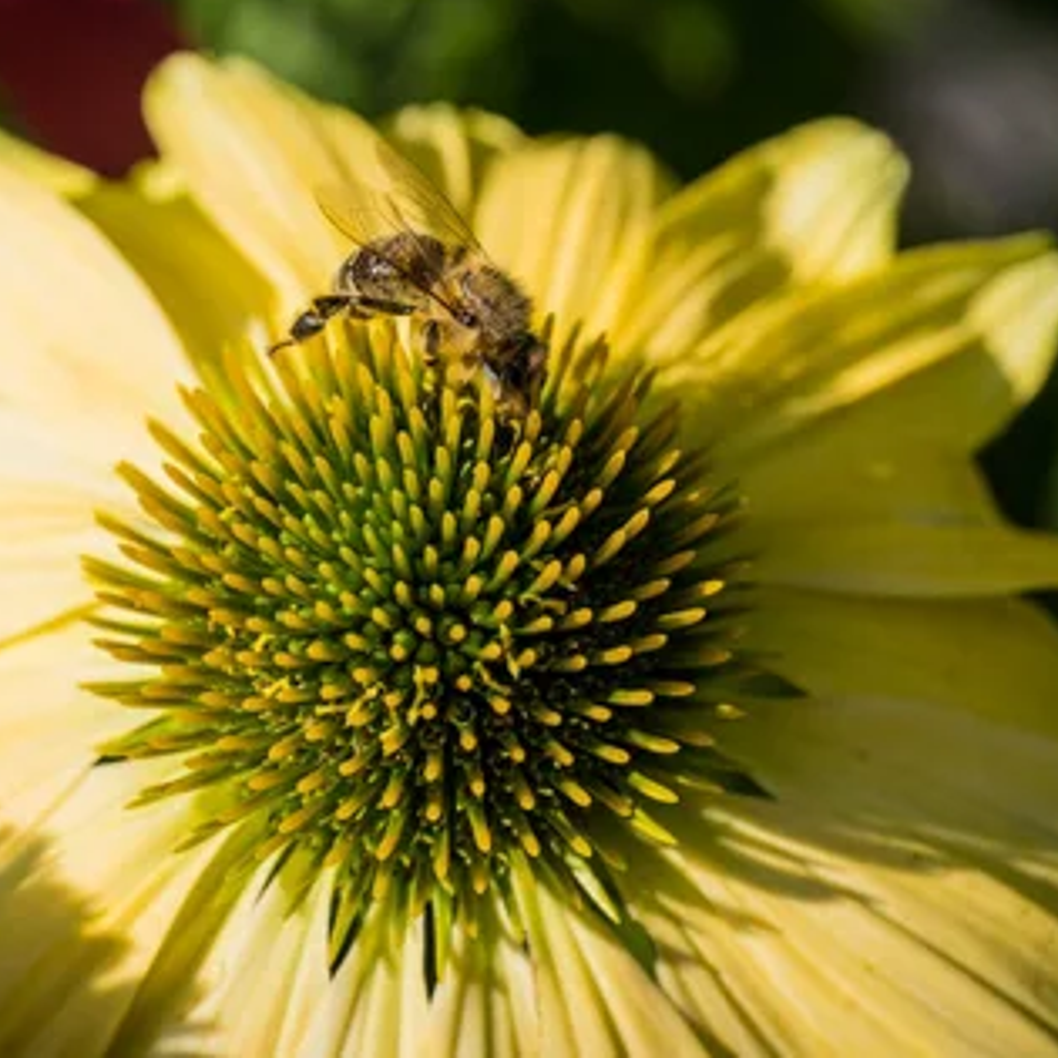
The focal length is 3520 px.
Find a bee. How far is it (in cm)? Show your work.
Pixel: (428, 283)
Endpoints: (320, 189), (539, 387)
Size in pixels = sqrt((539 - 320)^2 + (387 - 189)^2) = 295 px
Actual size ≈ 1.4 cm
Depth = focal length * actual size / size in pixels = 3520 * 1.4 / 295 = 16.7 cm
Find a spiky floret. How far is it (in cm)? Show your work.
Pixel: (431, 623)
Endpoints: (95, 569), (767, 683)
Size in pixels = sqrt((767 - 95)^2 + (683 - 569)^2) = 682 px
Actual size ≈ 3.2 cm
Depth = focal length * actual size / size in pixels = 3520 * 3.2 / 682 = 16.5 cm
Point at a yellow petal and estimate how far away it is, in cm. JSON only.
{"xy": [1042, 848], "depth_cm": 16.7}
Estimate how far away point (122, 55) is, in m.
0.191
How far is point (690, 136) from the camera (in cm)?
24.4
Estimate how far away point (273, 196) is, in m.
0.174
